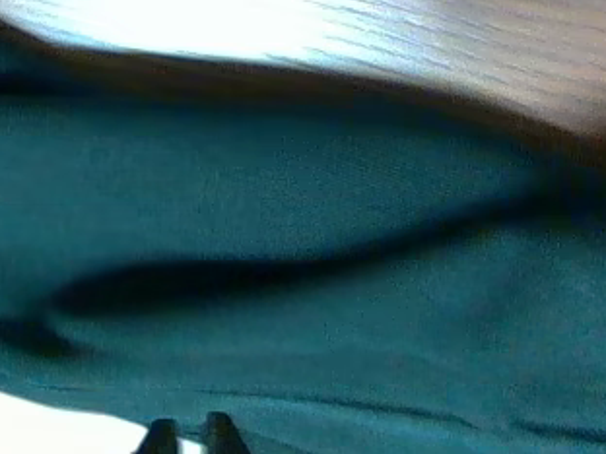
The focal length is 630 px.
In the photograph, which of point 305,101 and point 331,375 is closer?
point 305,101

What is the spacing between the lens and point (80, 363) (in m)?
0.20

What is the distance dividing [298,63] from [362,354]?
0.08 meters

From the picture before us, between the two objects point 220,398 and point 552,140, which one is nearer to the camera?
point 552,140

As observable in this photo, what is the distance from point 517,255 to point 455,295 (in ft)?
0.06

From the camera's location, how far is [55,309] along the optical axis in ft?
0.65

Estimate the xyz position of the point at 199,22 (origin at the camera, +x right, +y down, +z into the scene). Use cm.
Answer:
(-2.6, -5.1, 15.5)

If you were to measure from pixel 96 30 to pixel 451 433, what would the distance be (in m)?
0.16

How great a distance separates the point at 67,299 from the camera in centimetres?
19.6

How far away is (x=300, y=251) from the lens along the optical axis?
174mm

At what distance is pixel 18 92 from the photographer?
0.17 metres

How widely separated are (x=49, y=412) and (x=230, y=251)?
13.3cm

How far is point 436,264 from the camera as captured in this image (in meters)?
0.17

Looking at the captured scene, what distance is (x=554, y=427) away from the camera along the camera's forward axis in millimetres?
189

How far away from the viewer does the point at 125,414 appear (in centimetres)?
23.6

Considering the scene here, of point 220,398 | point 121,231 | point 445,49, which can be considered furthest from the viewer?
point 220,398

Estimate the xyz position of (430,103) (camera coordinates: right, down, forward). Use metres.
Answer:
(0.030, -0.030, 0.160)

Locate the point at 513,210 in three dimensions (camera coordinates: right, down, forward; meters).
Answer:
(0.049, -0.004, 0.161)

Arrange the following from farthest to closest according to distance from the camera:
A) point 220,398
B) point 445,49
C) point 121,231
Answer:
1. point 220,398
2. point 121,231
3. point 445,49

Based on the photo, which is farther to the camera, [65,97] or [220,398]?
[220,398]

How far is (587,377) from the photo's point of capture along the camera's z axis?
0.18 m

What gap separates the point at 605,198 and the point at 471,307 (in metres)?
0.04

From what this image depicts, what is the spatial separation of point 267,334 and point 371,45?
83 mm
